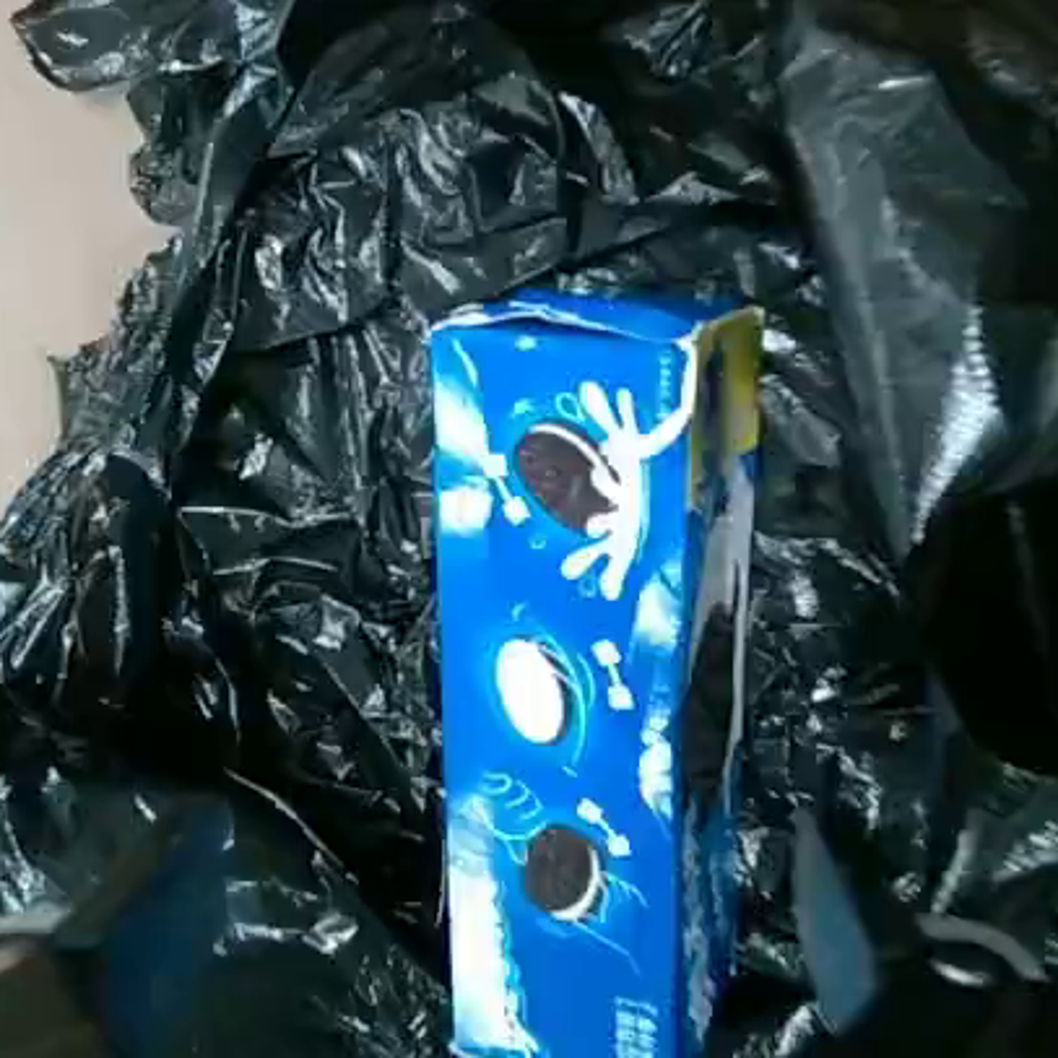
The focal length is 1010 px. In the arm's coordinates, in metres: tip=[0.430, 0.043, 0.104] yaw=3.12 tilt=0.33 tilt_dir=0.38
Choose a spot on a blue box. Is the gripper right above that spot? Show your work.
Blue box: at (593, 417)
Spot straight below the gripper: (607, 686)
Gap right in the image ≈ -0.002 m
Gap up in the image ≈ 0.054 m
Image right, in the arm's axes = (cos(yaw), sin(yaw)) = (cos(3.12), sin(3.12)) = (-1.000, 0.022)
Image up, in the arm's axes = (-sin(yaw), cos(yaw)) = (-0.022, -1.000)
Move = gap right · image right + gap up · image up = -0.002 · (-1.000, 0.022) + 0.054 · (-0.022, -1.000) = (0.001, -0.054) m
New position = tip + move = (0.430, 0.043) + (0.001, -0.054) = (0.431, -0.011) m
Length of the move = √(0.001² + (-0.054)²) = 0.054 m
Lined up (within 0.02 m)? 0.054 ≥ 0.02, so no
